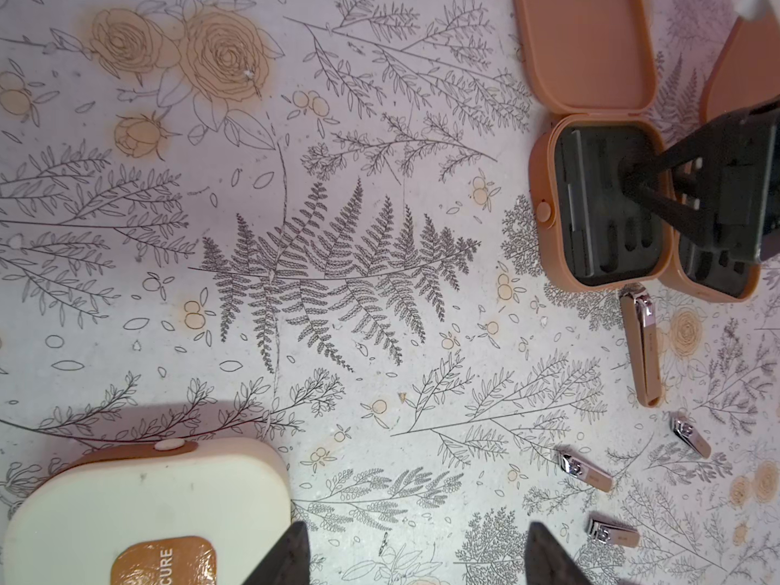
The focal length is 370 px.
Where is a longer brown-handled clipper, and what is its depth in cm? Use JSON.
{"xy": [645, 353], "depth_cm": 26.7}
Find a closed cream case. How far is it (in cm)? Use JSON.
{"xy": [138, 543], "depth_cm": 15.3}
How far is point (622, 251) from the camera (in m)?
0.254
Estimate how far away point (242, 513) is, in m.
0.166
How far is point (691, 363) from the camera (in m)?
0.302
